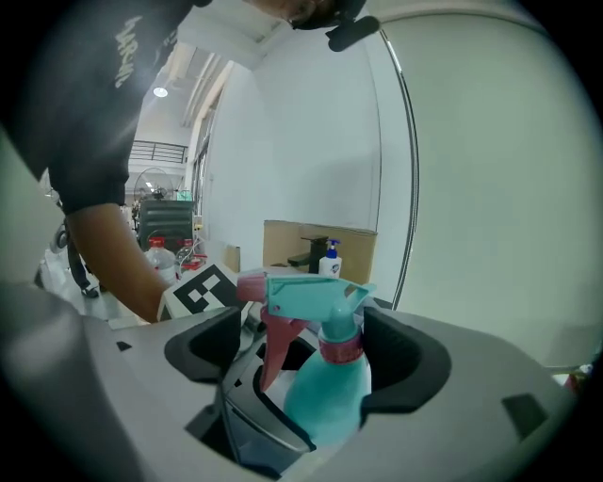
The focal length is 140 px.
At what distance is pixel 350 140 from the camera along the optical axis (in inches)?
18.22

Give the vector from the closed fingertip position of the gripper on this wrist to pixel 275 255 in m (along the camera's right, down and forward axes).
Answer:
(-0.134, 0.046, 0.665)

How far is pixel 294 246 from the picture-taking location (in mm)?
670

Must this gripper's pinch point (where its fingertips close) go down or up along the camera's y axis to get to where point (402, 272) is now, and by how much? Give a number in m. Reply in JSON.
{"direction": "down", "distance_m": 0.060}

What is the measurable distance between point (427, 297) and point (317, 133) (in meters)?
0.857

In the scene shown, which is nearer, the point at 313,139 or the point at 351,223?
the point at 351,223

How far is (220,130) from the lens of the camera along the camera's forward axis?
146.7 centimetres

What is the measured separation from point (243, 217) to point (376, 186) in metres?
0.925

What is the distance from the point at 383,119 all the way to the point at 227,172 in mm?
1356

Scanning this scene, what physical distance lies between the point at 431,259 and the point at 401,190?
324mm

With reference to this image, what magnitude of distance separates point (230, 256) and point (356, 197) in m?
1.127

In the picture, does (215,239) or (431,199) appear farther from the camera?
(215,239)

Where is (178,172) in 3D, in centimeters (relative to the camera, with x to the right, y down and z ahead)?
(-400.9, -212.6, 356.0)

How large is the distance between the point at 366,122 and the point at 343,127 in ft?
0.321

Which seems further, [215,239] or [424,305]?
[215,239]

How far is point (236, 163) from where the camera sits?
109.3 cm

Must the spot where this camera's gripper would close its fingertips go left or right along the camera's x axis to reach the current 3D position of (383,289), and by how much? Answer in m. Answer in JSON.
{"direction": "right", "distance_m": 0.275}

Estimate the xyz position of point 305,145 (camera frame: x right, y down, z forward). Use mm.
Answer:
(21, -437, 605)

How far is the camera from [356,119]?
0.431 metres

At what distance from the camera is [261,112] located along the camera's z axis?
0.830 meters

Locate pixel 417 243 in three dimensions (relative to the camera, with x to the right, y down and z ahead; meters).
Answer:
(0.466, 0.023, 0.476)

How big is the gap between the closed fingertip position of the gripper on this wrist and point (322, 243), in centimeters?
35.7

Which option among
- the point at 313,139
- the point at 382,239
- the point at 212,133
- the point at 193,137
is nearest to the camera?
the point at 382,239

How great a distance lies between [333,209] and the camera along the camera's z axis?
0.546m

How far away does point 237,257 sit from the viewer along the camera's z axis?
3.674 ft

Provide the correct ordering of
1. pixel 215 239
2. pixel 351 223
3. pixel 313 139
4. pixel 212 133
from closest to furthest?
pixel 351 223, pixel 313 139, pixel 215 239, pixel 212 133

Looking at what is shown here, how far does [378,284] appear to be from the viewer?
0.422 m
